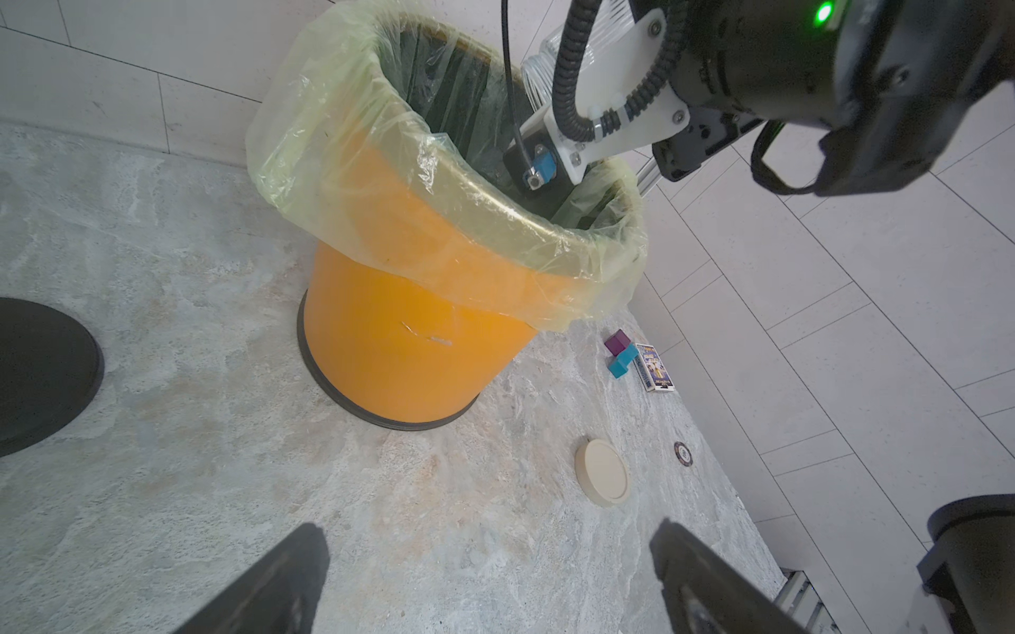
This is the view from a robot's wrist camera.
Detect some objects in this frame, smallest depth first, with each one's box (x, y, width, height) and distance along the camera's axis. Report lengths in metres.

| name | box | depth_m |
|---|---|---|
| orange trash can | [247, 0, 400, 430] | 0.180 |
| beige round lid | [575, 439, 55, 68] | 0.461 |

